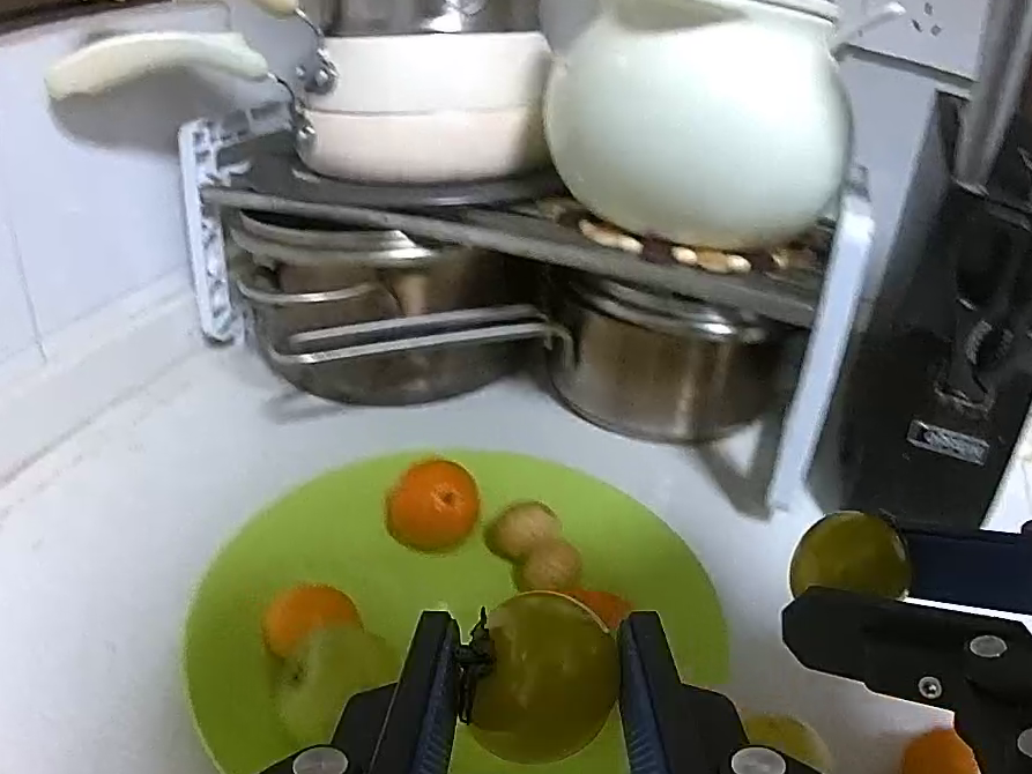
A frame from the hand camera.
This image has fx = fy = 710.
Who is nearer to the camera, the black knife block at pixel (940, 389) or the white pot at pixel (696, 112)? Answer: The white pot
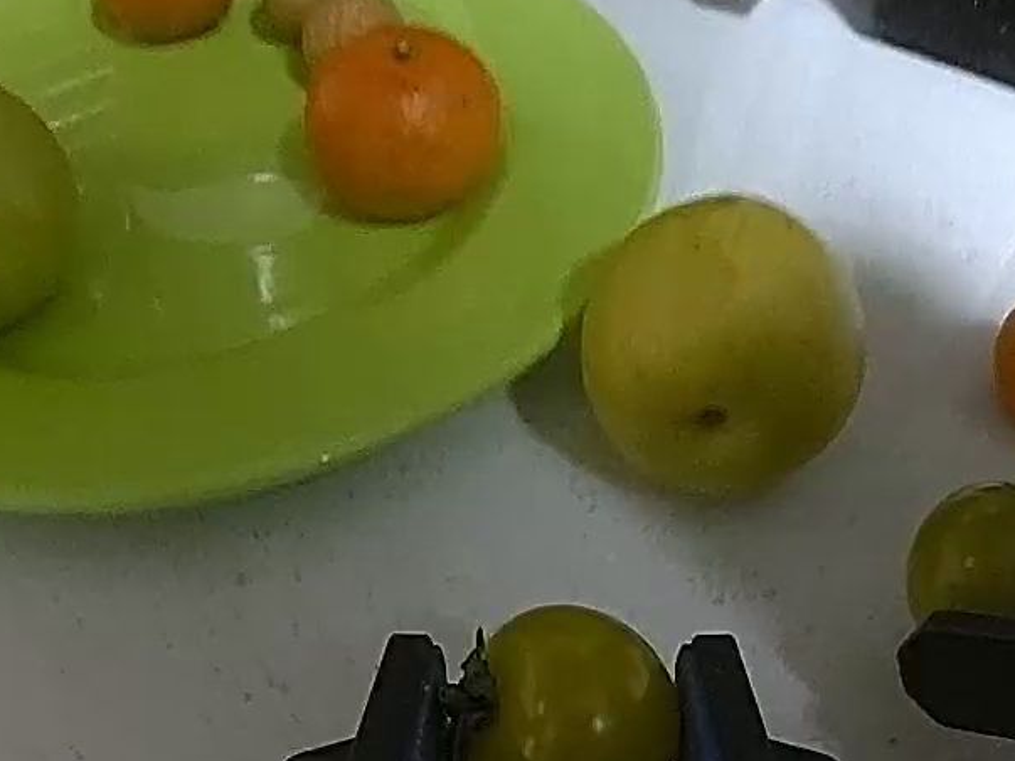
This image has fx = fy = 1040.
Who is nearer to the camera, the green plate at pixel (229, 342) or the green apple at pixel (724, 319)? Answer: The green apple
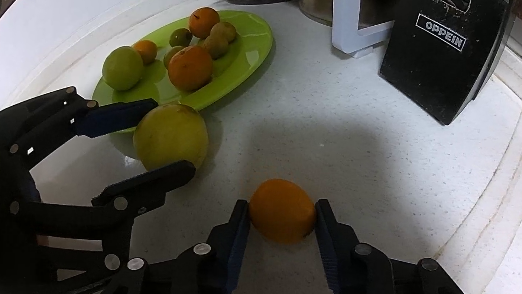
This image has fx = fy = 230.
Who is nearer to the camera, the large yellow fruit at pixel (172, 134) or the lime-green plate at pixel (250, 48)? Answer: The large yellow fruit
